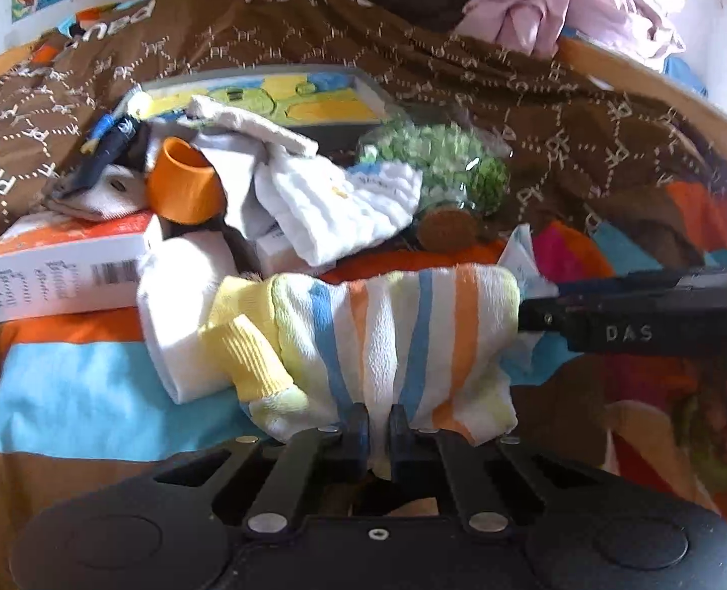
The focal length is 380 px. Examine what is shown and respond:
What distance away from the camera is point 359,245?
234 mm

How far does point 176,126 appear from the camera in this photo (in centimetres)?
21.4

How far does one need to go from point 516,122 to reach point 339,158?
0.226 metres

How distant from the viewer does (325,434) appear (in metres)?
0.098

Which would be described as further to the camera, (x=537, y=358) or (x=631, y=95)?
(x=631, y=95)

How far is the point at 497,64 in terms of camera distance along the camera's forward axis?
0.492 metres

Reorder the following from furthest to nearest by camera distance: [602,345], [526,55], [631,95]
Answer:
[526,55] > [631,95] > [602,345]

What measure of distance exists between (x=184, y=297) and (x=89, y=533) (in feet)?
0.478

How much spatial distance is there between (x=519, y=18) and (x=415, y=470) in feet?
2.275

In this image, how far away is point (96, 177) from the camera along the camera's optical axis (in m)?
0.182

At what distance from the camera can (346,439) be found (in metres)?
0.101

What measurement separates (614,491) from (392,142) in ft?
1.037

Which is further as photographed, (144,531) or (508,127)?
(508,127)

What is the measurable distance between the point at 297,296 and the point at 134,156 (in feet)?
0.556

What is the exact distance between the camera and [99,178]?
0.187m

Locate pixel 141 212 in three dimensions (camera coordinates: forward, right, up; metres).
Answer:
(0.198, -0.136, 0.053)

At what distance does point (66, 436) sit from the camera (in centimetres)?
12.4

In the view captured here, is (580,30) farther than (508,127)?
Yes

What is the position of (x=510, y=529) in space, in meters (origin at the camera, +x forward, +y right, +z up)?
(0.052, 0.025, -0.040)

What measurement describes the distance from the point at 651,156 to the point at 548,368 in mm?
260

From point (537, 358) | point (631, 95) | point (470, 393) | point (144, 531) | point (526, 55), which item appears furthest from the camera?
point (526, 55)

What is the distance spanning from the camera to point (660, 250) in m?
0.229

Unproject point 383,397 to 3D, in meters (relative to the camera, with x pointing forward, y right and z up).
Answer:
(0.143, 0.008, -0.040)
